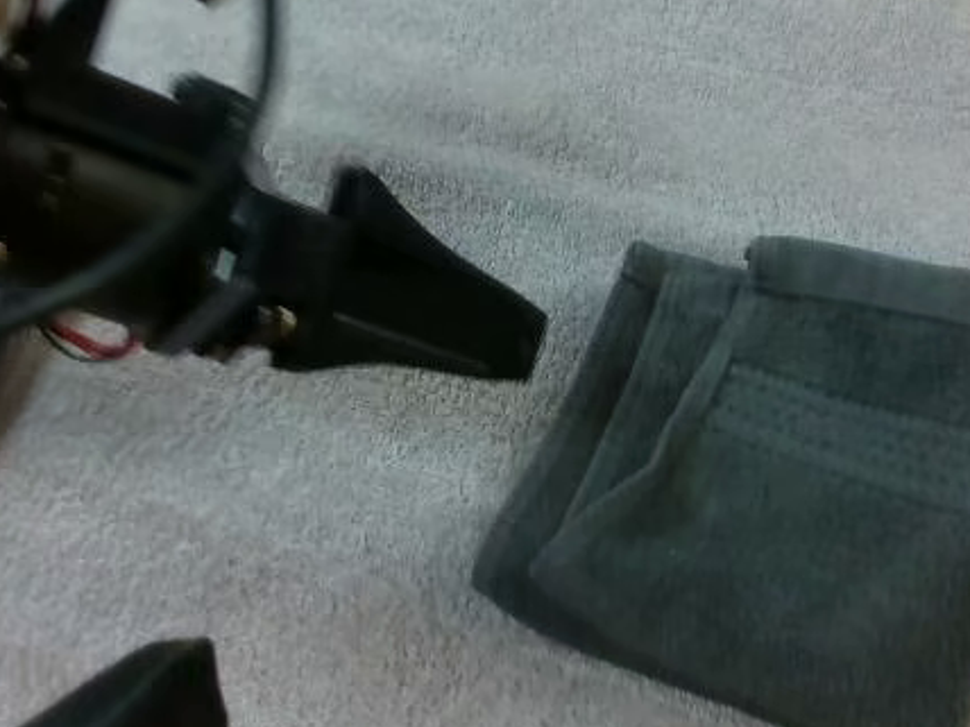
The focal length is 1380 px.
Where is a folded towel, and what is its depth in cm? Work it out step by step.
Pixel: (807, 499)
Edge pixels: (703, 693), (863, 252)
Apparent size = sqrt((863 - 703)^2 + (693 - 252)^2) = 469 px
True size: about 16.1 cm
Distance from the camera = focal length * true size / apparent size = 1380 * 16.1 / 469 = 47.4 cm
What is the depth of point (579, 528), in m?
0.45
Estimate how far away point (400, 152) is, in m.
0.54
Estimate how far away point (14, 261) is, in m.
0.34
